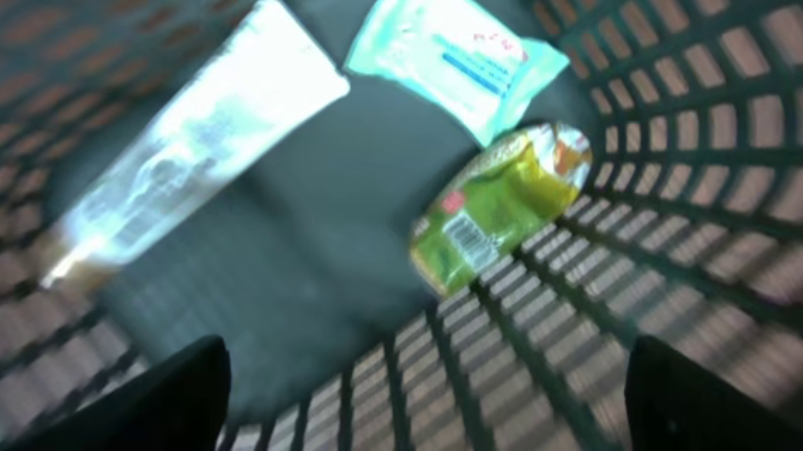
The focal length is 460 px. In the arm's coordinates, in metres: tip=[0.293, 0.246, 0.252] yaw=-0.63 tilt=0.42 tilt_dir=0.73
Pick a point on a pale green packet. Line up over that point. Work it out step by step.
Pale green packet: pixel (433, 42)
Where the gripper would land: (387, 229)
Error right in the picture ≈ 0.029 m
Error up in the picture ≈ 0.129 m
Picture right, in the arm's axes = (cos(yaw), sin(yaw)) = (cos(-0.63), sin(-0.63)) = (0.808, -0.589)
Picture up, in the arm's axes = (-sin(yaw), cos(yaw)) = (0.589, 0.808)
Move = error right * picture right + error up * picture up = 0.029 * (0.808, -0.589) + 0.129 * (0.589, 0.808) = (0.099, 0.087) m
New position = tip + move = (0.293, 0.246) + (0.099, 0.087) = (0.392, 0.333) m
Distance to move = sqrt(0.099^2 + 0.087^2) = 0.132 m
Lined up before moving (within 0.02 m)? 0.132 >= 0.02, so no
